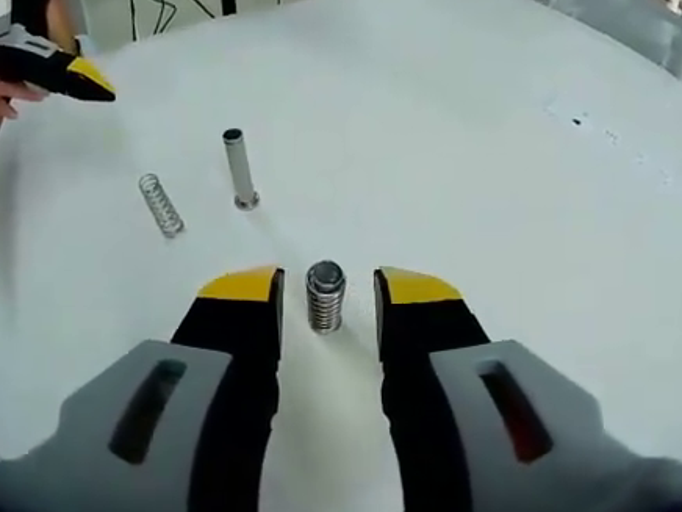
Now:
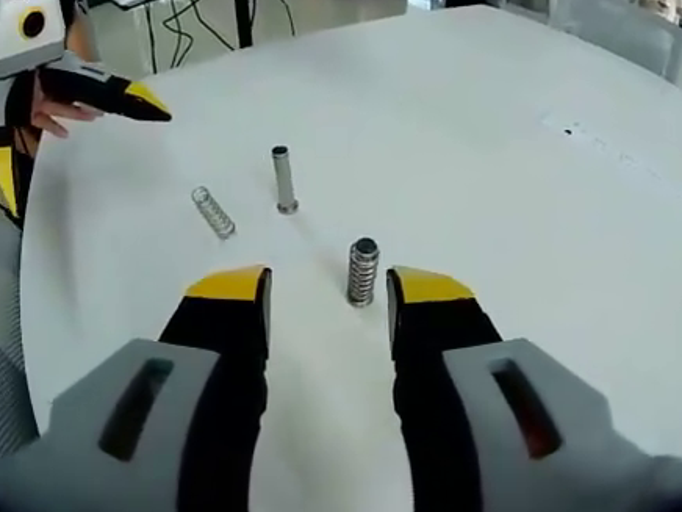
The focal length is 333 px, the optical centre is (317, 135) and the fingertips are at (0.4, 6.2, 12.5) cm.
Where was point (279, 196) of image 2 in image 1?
[235, 188]
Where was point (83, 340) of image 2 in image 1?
[20, 344]
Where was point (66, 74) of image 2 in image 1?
[12, 50]
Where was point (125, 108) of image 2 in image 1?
[69, 87]
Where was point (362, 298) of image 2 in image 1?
[325, 325]
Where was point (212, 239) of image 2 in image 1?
[159, 237]
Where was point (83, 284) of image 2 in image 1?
[23, 278]
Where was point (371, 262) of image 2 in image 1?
[333, 293]
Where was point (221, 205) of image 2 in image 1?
[170, 198]
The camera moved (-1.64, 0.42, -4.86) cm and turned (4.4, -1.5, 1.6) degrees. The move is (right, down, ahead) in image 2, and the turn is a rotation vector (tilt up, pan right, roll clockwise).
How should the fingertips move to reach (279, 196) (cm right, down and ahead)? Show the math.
In image 1: (235, 188)
Lens distortion: small
Corrected for the turn = (235, 188) rotated by (-4.4, 1.5, -1.6) degrees = (245, 216)
Shift in x = 245 - 279 = -34 px
Pixels from centre = 245 - 317 = -72 px
Depth = (focal length · move right - pixels from centre · move ahead) / shift = (333 · (-1.64) - (-72) · (-4.86)) / (-34) = (-546.12 - 349.92) / (-34) = -896.04 / (-34) = 26.4 cm
Right of the camera = (x - centre x) · depth / focal length = (279 - 317) · 26.4 / 333 = -3.0 cm
Down from the camera = (y - centre y) · depth / focal length = (196 - 135) · 26.4 / 333 = 4.8 cm
Offset = (right, down, depth) - fingertips = (-3.0, 4.8, 26.4) - (0.4, 6.2, 12.5) = (-3.4, -1.4, 13.9) cm
Would the fingertips close on that exact spot? no
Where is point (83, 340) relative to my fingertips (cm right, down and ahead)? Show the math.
In image 1: (20, 344)
Lens distortion: too large to triangulate
Depth by eye ≈ 15.0 cm
Right of the camera ≈ -15.9 cm
Down from the camera ≈ 14.0 cm
Offset = (right, down, depth) - fingertips = (-15.9, 14.0, 15.0) - (0.4, 6.2, 12.5) = (-16.3, 7.8, 2.5) cm
Would the fingertips close on that exact spot? no
